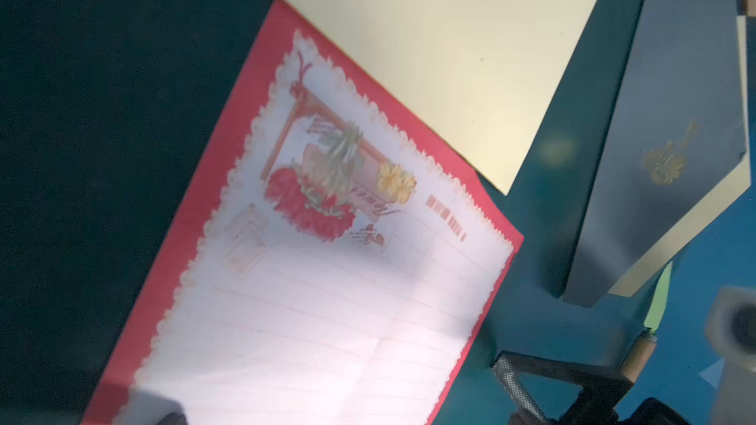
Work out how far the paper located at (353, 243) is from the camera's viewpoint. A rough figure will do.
Somewhere near 11 cm.
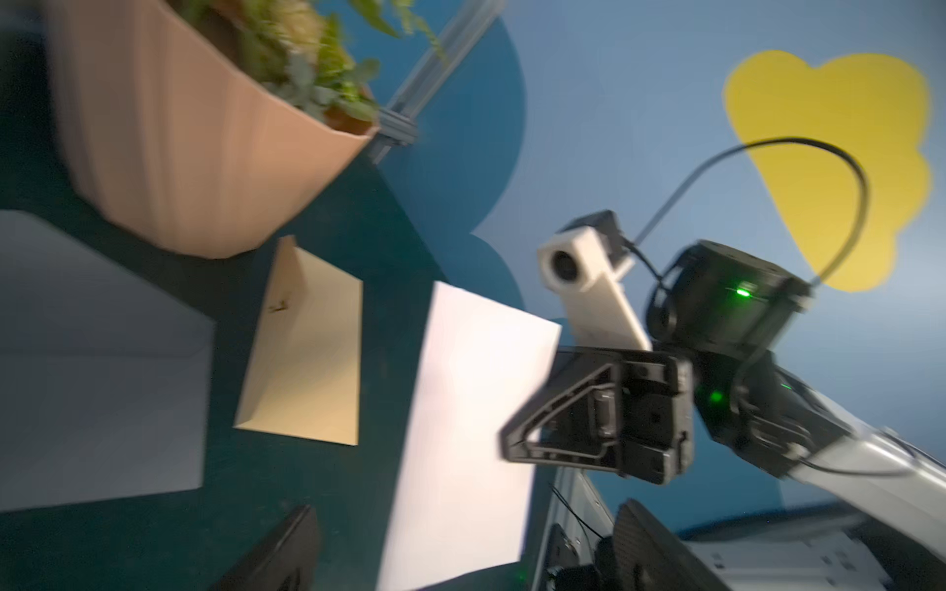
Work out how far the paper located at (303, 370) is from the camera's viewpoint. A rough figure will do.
Somewhere near 31 cm.
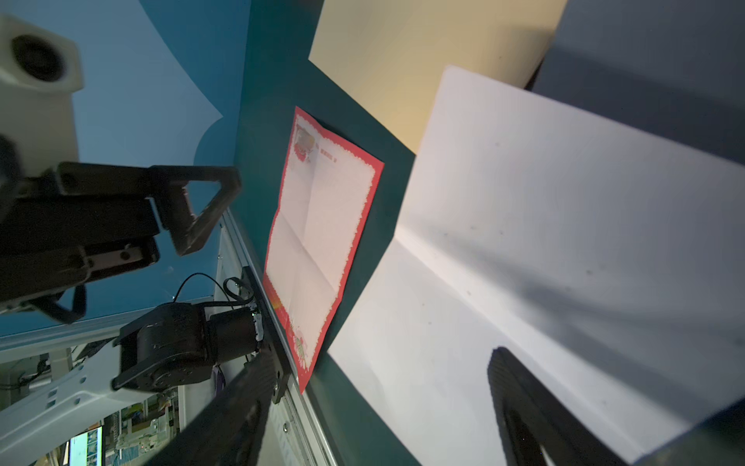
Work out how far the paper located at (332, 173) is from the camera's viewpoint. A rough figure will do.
Somewhere near 24 cm.
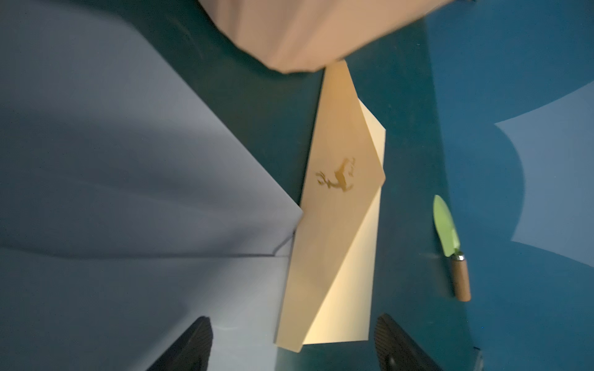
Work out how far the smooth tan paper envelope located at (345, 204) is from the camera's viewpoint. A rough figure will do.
Somewhere near 15 cm.
